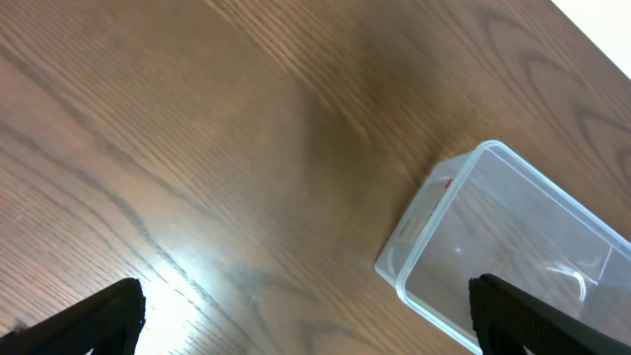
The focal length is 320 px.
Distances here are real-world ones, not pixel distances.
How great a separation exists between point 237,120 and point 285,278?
0.190m

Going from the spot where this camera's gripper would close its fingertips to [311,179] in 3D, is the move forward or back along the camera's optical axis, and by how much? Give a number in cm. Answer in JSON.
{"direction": "forward", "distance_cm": 28.5}

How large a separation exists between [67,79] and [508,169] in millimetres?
541

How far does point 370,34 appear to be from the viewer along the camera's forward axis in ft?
1.342

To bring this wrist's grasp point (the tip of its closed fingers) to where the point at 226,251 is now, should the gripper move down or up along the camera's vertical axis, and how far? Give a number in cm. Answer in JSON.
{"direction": "down", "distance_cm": 4.9}

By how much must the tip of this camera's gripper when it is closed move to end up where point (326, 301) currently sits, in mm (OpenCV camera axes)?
(11, 110, 278)

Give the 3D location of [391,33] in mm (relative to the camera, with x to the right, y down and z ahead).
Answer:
(96, -188, 415)

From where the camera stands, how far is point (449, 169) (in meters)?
0.363

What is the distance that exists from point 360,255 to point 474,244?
0.154m

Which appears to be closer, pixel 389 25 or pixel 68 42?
pixel 68 42

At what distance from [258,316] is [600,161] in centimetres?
52.0

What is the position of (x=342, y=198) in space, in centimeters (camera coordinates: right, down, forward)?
(3.0, 2.5, 38.6)

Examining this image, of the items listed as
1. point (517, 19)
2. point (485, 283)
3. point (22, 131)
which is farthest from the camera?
point (517, 19)

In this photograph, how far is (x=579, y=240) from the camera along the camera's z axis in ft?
1.452

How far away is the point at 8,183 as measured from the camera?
32.3 cm

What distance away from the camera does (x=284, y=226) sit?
0.371 meters

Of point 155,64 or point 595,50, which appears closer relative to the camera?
point 155,64

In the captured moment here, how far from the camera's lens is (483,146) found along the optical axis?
0.316 m

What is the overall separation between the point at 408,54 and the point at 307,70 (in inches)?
5.42

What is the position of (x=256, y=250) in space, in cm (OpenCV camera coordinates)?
(-6.9, 8.3, 36.3)

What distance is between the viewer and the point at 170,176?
1.155 feet

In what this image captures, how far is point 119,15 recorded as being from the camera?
35.4cm

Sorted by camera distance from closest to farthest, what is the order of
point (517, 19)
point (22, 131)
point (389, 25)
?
1. point (22, 131)
2. point (389, 25)
3. point (517, 19)

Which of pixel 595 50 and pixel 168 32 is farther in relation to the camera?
pixel 595 50

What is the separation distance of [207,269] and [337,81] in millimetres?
268

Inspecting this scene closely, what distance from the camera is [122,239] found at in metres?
0.339

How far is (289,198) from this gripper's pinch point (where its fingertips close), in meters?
0.281
